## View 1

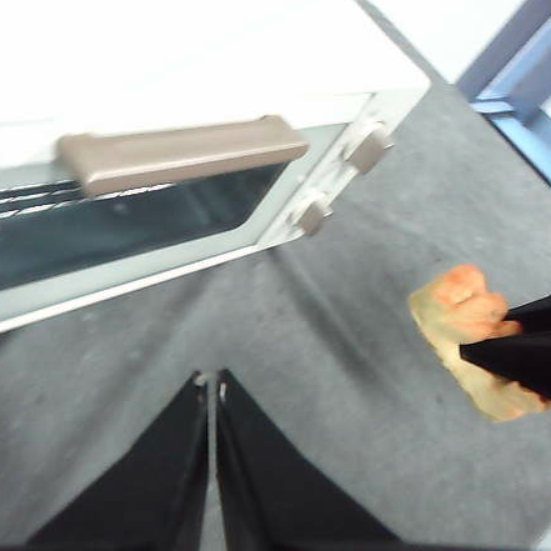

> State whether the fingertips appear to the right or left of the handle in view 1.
Right.
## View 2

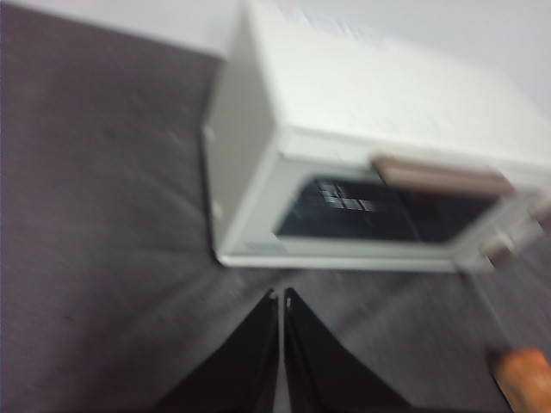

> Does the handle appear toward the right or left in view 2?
Right.
